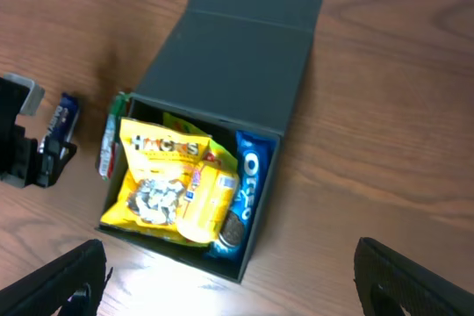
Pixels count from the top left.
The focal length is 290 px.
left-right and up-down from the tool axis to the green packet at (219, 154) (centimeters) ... left by 1.0 / down by 8.5
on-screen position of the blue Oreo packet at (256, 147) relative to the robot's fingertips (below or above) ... above
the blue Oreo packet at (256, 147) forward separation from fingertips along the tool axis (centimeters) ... 27.3
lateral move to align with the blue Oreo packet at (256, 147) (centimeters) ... right by 3.9
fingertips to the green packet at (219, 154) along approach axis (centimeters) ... 27.6
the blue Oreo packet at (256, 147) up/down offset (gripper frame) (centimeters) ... down by 7.3
